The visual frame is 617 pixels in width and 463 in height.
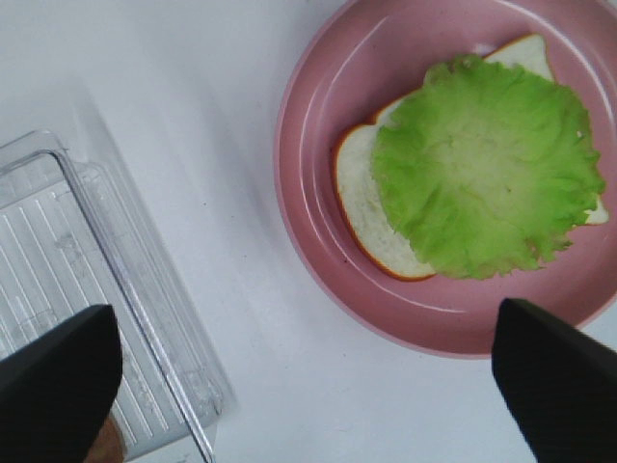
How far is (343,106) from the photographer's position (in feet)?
0.895

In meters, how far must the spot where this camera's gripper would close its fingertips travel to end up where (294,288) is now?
0.171

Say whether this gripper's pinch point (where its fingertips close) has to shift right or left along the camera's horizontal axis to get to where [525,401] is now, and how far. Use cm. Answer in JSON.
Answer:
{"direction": "right", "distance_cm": 4.9}

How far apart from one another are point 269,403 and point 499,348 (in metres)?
0.209

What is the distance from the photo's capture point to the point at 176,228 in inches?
11.40

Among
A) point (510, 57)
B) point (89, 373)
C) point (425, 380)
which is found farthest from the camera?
point (425, 380)

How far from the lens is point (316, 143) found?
273mm

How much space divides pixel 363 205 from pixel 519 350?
0.156m

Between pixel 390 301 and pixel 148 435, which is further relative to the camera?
pixel 148 435

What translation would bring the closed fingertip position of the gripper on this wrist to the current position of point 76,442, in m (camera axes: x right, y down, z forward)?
(-0.048, 0.016, -0.021)

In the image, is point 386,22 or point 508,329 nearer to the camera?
point 508,329

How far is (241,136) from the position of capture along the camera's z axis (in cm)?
28.4

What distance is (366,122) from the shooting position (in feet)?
0.863

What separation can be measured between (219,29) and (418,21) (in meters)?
0.114

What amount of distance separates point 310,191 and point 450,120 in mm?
84

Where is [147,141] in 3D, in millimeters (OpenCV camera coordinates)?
(-95, -41, 286)

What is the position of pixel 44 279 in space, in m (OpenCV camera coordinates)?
(-0.160, 0.042, 0.294)

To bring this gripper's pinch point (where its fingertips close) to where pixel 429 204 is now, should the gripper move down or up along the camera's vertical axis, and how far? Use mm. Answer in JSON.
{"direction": "up", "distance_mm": 35}

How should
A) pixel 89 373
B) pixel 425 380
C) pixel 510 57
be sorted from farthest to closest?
1. pixel 425 380
2. pixel 510 57
3. pixel 89 373

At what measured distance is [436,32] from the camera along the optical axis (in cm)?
26.8

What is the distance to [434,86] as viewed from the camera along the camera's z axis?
24.9 centimetres

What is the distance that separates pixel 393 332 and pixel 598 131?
0.160 m

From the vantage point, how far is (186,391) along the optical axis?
0.974ft

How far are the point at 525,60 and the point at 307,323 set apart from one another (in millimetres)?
193

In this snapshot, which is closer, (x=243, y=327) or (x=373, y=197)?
(x=373, y=197)

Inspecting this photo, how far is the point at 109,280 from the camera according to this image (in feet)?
0.961

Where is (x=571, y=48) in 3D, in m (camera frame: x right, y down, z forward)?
(0.145, -0.088, 0.263)
